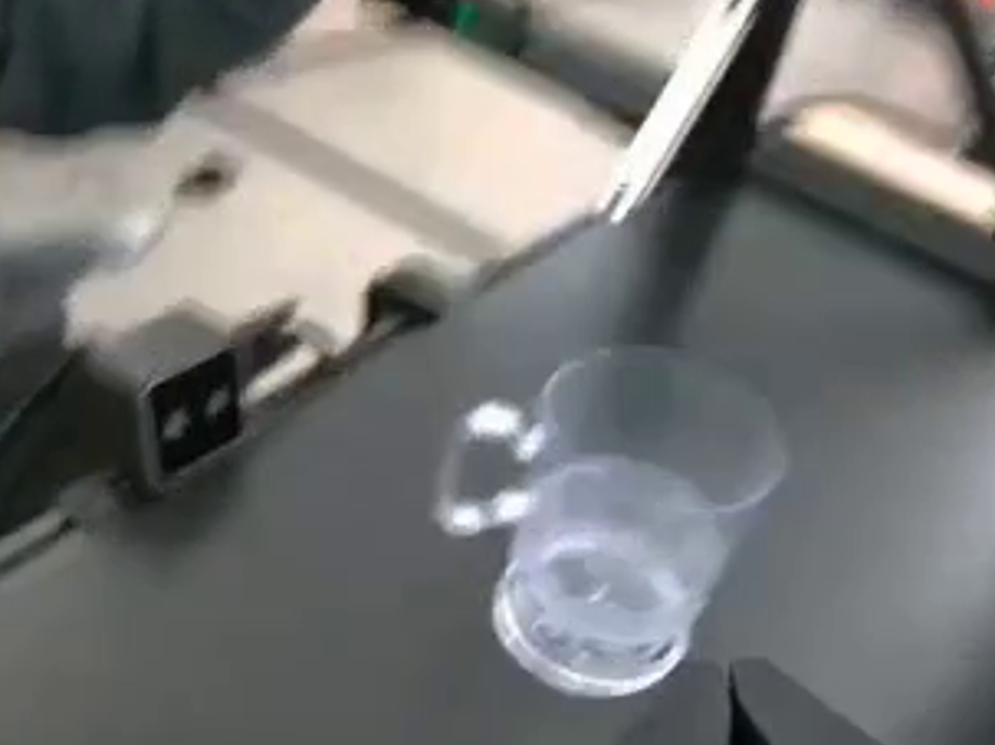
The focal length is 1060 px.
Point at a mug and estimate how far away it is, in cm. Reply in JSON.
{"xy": [645, 444], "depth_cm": 33.9}
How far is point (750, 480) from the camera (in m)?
0.318
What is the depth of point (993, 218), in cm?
66.8
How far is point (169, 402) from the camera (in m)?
0.342
